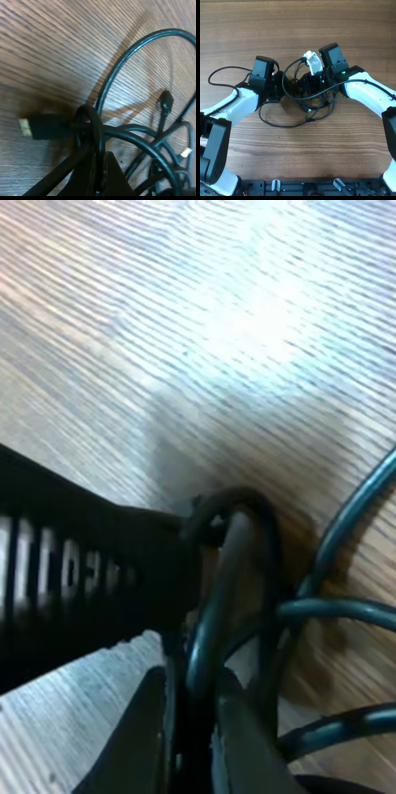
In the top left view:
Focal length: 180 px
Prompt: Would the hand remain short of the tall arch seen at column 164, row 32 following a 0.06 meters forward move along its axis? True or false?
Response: True

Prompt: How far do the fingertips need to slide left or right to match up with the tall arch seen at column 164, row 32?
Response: 5.5 centimeters right

